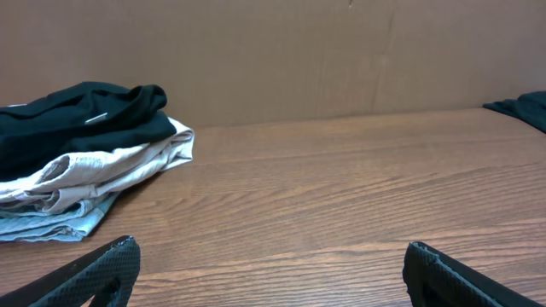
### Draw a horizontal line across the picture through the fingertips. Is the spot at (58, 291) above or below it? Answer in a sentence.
In the picture, the spot at (58, 291) is below the fingertips.

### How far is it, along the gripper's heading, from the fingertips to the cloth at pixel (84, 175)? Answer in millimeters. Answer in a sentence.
The approach-axis offset between the TCP and the cloth at pixel (84, 175) is 182 millimeters.

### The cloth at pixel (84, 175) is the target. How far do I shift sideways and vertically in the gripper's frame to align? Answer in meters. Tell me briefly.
Go 0.202 meters left and 0.077 meters down.

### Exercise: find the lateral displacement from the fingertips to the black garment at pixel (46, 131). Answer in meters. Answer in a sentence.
Seen from the wrist camera, the black garment at pixel (46, 131) is offset from the fingertips by 0.264 meters left.

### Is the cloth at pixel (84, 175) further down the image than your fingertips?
No.

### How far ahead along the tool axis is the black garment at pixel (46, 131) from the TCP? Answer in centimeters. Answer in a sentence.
Looking down the gripper's axis, the fingertips are behind the black garment at pixel (46, 131) by 22.6 centimeters.

